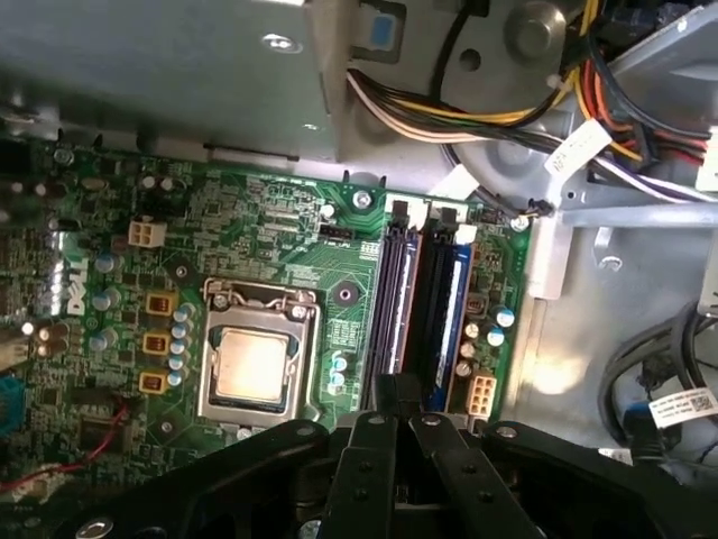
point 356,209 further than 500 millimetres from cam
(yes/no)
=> no
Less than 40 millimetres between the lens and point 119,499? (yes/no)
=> no
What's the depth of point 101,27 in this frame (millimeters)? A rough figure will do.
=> 72
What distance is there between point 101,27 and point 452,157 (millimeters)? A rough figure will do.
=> 154
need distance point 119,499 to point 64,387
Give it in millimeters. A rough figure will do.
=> 156
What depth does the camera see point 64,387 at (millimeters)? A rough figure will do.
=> 206
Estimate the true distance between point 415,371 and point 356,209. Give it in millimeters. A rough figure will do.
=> 76
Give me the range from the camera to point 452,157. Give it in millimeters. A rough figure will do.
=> 201
